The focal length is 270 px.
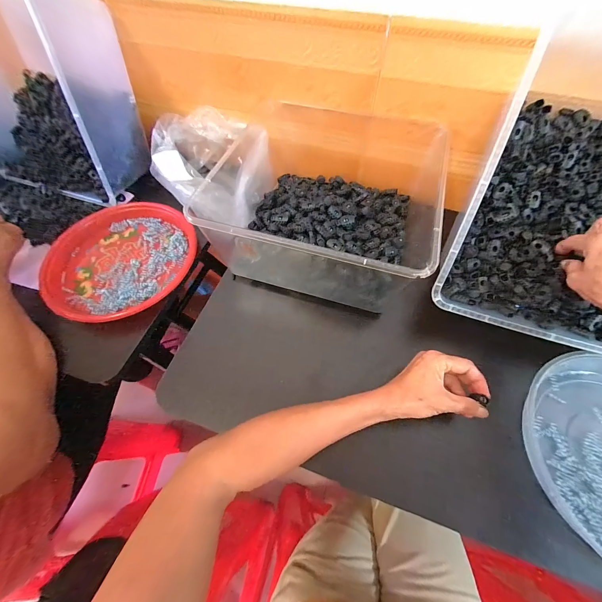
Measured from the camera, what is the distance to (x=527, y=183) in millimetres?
375

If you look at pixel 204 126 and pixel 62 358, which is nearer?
pixel 62 358

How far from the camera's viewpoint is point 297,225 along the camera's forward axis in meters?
0.408

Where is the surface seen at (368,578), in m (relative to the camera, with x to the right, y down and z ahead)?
(0.100, 0.413, 0.409)

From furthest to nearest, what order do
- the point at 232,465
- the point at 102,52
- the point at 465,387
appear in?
the point at 102,52 > the point at 465,387 > the point at 232,465

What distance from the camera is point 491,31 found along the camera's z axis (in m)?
0.332

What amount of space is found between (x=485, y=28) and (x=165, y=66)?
1.760 feet

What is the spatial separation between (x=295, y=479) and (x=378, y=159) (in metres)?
1.117

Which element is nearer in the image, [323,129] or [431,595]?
[431,595]

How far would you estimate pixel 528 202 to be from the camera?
373mm

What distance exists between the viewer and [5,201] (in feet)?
1.801

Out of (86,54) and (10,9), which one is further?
(10,9)

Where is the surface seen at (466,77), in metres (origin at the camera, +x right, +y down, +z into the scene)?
(0.222, -0.299, 0.368)

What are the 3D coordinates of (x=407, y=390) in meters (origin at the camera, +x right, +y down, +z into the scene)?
(0.120, 0.101, 0.311)

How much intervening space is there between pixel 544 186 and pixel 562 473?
35.8 centimetres

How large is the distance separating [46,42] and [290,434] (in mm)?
596

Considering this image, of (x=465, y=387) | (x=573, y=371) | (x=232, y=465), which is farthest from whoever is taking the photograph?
(x=573, y=371)

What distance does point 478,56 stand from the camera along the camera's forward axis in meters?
0.349

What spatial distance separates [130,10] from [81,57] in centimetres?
11.9

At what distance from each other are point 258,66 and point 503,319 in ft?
1.677

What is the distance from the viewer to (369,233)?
408 millimetres

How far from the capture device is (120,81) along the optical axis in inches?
20.74

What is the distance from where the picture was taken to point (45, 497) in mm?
426
